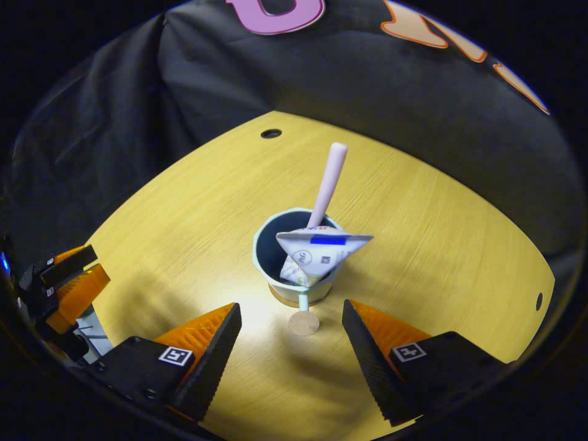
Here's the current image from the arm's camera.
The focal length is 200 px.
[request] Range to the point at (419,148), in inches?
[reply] 13.5 in
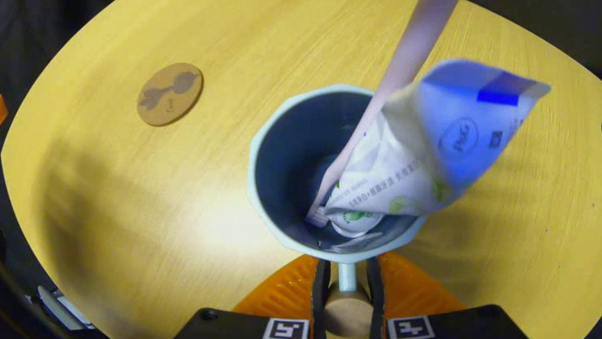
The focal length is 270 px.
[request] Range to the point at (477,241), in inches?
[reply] 6.7 in
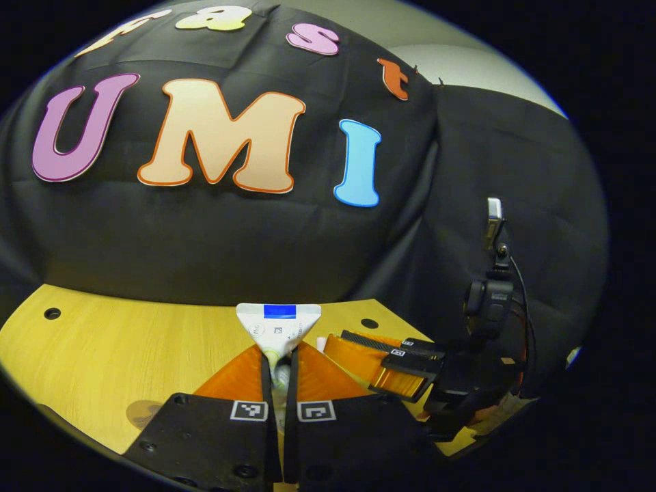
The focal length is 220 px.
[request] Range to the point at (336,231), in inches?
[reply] 23.8 in
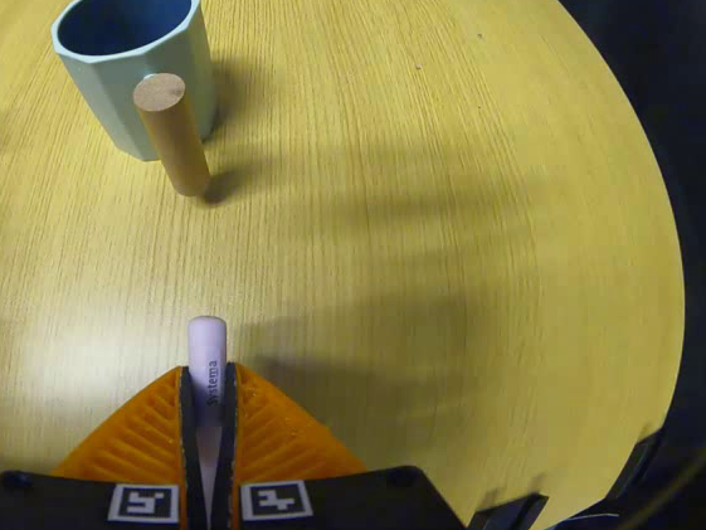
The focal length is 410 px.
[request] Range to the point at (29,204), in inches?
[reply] 7.5 in
